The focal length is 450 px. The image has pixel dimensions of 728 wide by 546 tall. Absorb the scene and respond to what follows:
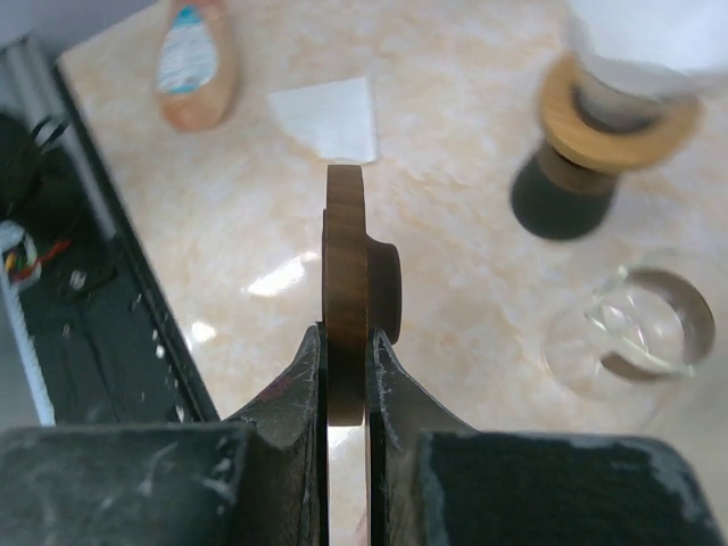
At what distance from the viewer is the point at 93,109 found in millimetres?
539

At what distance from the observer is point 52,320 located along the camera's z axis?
441 mm

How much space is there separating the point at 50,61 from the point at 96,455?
749 mm

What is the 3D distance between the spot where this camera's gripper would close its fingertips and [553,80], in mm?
253

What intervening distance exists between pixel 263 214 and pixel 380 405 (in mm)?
401

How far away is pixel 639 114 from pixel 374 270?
0.209 meters

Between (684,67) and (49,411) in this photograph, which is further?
(49,411)

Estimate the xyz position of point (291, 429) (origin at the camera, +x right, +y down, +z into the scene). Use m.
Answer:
(-0.011, 0.024, 0.070)

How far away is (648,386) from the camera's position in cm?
36.0

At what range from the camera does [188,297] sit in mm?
438

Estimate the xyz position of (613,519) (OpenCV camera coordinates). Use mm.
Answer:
(17, 17, 30)

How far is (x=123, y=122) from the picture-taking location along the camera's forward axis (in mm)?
526

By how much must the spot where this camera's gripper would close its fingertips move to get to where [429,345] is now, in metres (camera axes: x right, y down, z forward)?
(0.061, 0.040, 0.244)

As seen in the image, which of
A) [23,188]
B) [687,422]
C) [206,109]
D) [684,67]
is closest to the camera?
[684,67]

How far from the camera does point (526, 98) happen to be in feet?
1.536

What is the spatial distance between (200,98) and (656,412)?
1.702 ft

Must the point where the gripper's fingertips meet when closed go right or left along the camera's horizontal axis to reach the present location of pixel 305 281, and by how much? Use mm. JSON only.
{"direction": "left", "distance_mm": 52}

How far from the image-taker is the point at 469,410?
37.1cm

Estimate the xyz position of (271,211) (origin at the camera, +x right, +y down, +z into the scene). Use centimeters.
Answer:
(-9.5, -6.8, 45.9)

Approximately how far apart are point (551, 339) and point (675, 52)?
238mm

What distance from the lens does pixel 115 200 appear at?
0.489m

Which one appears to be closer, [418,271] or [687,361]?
[687,361]

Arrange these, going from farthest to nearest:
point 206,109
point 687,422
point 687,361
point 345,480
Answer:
point 206,109, point 687,422, point 687,361, point 345,480

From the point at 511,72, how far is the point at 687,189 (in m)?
0.212

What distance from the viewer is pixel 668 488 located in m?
0.031

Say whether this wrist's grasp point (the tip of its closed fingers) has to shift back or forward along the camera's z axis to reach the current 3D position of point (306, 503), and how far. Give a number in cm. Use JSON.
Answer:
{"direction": "back", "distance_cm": 9.5}

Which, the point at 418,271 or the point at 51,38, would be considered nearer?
the point at 418,271
